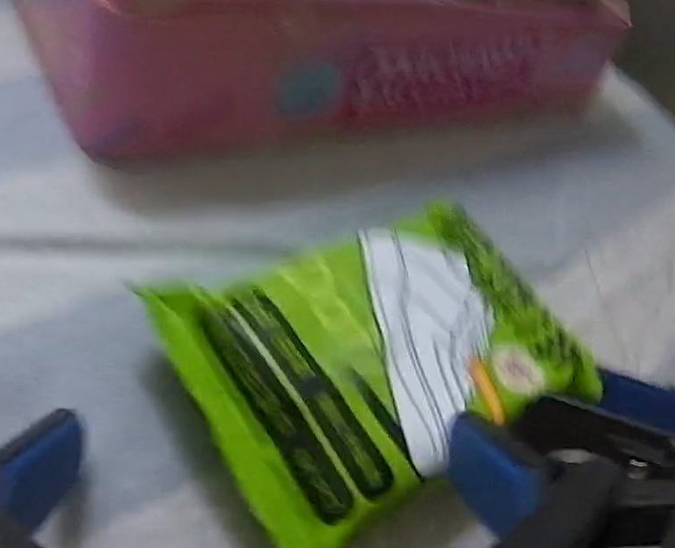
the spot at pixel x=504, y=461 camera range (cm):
12
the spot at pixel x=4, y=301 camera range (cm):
17
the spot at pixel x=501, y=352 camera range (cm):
19
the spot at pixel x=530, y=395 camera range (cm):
18
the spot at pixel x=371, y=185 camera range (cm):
26
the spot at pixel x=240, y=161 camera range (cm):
24
